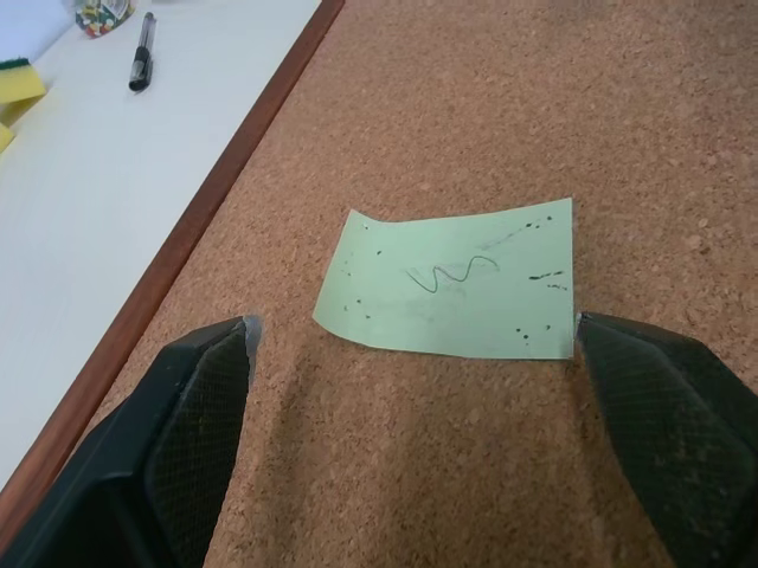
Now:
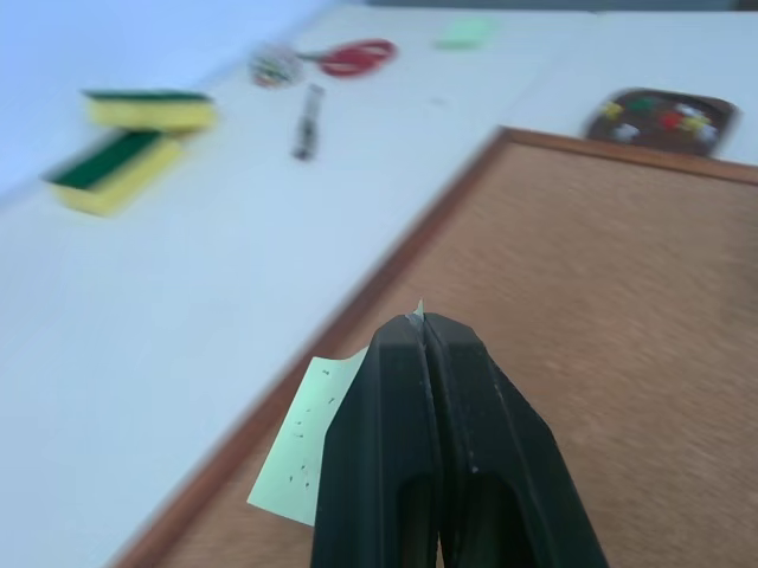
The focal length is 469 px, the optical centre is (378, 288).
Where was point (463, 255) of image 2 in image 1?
[314, 111]
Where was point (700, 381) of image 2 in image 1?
[601, 139]
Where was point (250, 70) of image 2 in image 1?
[79, 26]
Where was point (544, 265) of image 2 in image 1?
[404, 88]
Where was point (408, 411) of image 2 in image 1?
on the gripper
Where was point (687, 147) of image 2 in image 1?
out of view
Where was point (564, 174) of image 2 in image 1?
out of view
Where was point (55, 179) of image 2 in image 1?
out of view
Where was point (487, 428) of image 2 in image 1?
on the gripper
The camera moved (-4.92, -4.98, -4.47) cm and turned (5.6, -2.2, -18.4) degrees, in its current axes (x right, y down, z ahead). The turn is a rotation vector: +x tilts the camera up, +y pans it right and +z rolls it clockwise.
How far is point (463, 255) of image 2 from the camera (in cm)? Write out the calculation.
Same point in image 1: (314, 111)
Lens distortion: small
With the camera's turn undone = (314, 111) rotated by (-5.6, 2.2, 18.4) degrees = (384, 153)
Shift in y = 153 - 255 = -102 px
Pixels from centre = 153 - 288 = -135 px
Depth = (focal length × move down - pixels from centre × move ahead) / shift = (469 × (-4.98) - (-135) × (-4.47)) / (-102) = (-2335.62 - 603.45) / (-102) = -2939.07 / (-102) = 28.8 cm
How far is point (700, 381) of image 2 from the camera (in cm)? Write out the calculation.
Same point in image 1: (601, 139)
Lens distortion: small
With the camera's turn undone = (601, 139) rotated by (-5.6, 2.2, 18.4) degrees = (648, 265)
Shift in y = 265 - 381 = -116 px
Pixels from centre = 265 - 288 = -23 px
Depth = (focal length × move down - pixels from centre × move ahead) / shift = (469 × (-4.98) - (-23) × (-4.47)) / (-116) = (-2335.62 - 102.81) / (-116) = -2438.43 / (-116) = 21.0 cm
